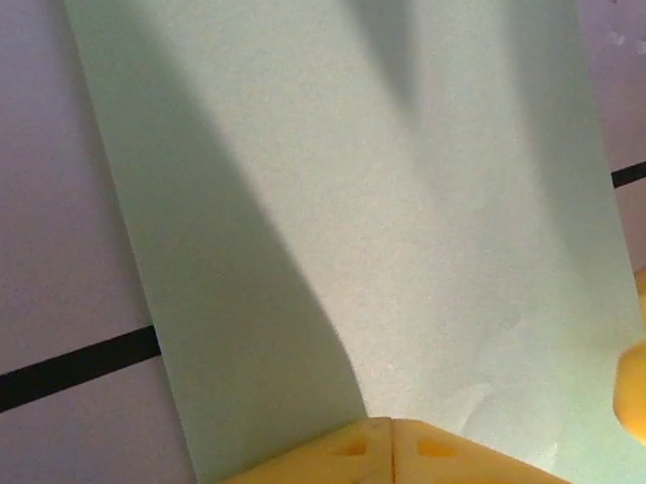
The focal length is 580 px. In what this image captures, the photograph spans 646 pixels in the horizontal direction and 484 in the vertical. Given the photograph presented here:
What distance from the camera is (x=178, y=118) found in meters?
0.072

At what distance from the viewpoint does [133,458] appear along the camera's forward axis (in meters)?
0.073

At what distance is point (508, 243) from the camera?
0.109 m

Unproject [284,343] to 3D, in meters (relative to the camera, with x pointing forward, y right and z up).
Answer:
(0.084, -0.005, -0.015)

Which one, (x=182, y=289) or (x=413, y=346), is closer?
(x=182, y=289)

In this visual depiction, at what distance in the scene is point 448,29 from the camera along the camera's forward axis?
95 mm

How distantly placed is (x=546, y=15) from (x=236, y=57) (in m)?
0.068

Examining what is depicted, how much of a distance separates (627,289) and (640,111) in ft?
0.145

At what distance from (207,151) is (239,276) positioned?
0.017 m

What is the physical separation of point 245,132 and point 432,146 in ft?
0.113

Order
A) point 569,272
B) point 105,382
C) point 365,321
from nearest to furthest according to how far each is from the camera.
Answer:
point 105,382
point 365,321
point 569,272

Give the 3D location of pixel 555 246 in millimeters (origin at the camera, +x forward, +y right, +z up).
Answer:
(118, 49, -1)

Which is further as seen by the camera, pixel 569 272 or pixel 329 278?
pixel 569 272

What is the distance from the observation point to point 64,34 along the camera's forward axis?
64mm

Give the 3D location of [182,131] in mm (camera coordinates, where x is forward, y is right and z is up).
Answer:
(73, -17, 14)

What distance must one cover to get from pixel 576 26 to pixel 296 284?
83 mm

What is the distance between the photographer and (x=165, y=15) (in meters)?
0.070

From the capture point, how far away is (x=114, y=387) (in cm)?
7.1

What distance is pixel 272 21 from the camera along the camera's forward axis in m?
0.078

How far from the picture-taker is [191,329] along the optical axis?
76mm

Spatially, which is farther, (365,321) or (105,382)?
(365,321)

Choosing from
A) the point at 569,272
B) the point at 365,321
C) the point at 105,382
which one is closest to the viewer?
the point at 105,382
